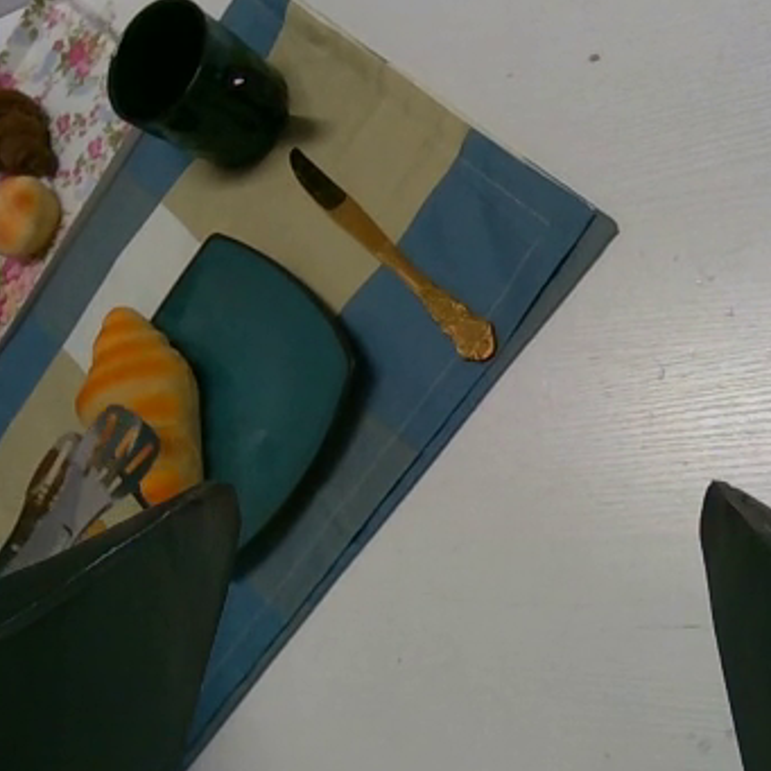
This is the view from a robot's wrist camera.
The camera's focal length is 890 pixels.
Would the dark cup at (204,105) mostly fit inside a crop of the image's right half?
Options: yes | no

no

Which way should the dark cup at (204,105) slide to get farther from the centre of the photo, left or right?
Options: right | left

left

